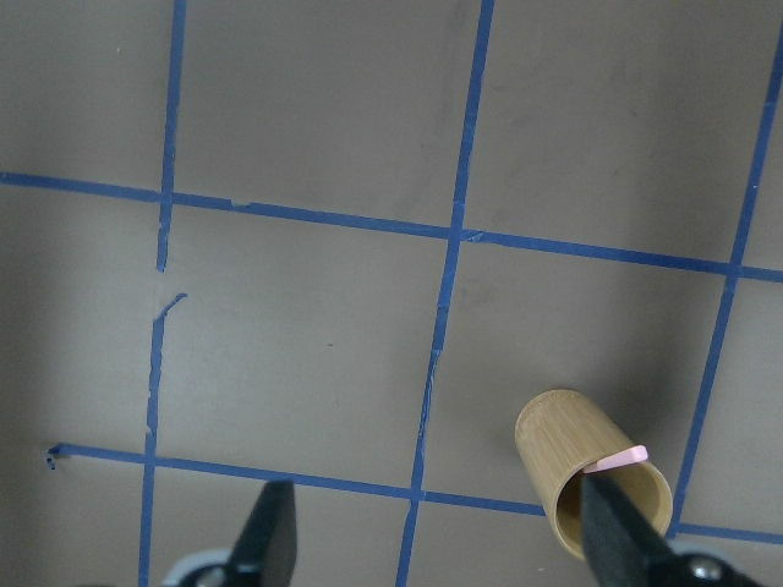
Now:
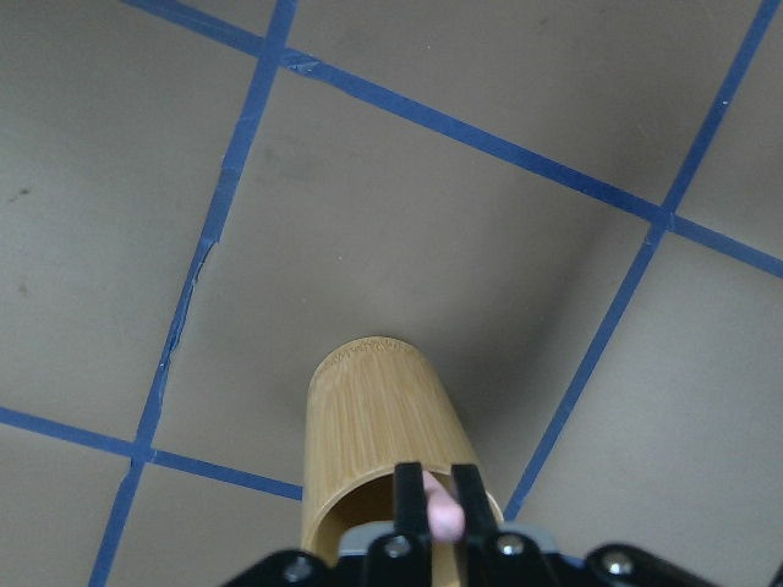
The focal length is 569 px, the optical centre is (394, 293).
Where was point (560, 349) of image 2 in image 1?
[684, 374]
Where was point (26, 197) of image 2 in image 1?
[331, 348]
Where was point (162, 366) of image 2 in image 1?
[420, 434]
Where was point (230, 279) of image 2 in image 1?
[453, 371]
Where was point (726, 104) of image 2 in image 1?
[756, 187]
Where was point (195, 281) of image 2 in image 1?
[432, 377]
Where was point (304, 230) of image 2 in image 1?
[492, 332]
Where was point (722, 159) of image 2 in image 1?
[765, 222]
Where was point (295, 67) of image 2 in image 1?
[470, 239]
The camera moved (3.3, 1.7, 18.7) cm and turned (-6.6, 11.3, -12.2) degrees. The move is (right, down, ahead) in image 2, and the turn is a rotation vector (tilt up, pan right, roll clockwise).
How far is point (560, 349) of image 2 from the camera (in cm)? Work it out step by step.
Match in image 1: (684, 374)
Lens distortion: small
With the camera's turn undone = (684, 374) rotated by (6.6, -11.3, 12.2) degrees = (537, 348)
Disparity in x = 537 - 560 = -23 px
Pixels from centre = 537 - 394 = 143 px
Depth = (focal length × move right - pixels from centre × move ahead) / disparity = (569 × 3.3 - 143 × 18.7) / (-23) = (1877.7 - 2674.1) / (-23) = -796.4 / (-23) = 34.6 cm
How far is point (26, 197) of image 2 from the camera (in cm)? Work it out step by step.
Match in image 1: (331, 348)
Lens distortion: small
With the camera's turn undone = (331, 348) rotated by (6.6, -11.3, 12.2) degrees = (211, 256)
Disparity in x = 211 - 26 = 185 px
Pixels from centre = 211 - 394 = -183 px
Depth = (focal length × move right - pixels from centre × move ahead) / disparity = (569 × 3.3 - (-183) × 18.7) / 185 = (1877.7 - (-3422.1)) / 185 = 5299.8 / 185 = 28.6 cm
